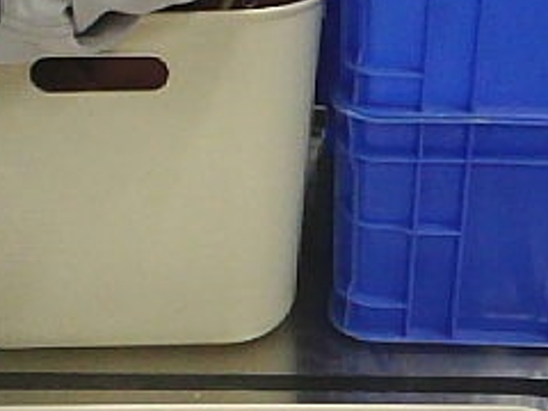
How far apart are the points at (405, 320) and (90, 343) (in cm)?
20.0
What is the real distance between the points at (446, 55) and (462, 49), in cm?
1.0
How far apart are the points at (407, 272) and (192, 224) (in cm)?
13.9
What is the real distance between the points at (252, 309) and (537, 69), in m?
0.23
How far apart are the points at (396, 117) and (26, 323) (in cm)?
26.2
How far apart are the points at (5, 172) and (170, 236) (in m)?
0.10
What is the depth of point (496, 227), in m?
0.69
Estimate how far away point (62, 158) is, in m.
0.65
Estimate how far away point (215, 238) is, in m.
0.68
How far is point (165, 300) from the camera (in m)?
0.69
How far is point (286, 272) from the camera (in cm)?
70.8
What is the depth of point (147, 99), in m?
0.64
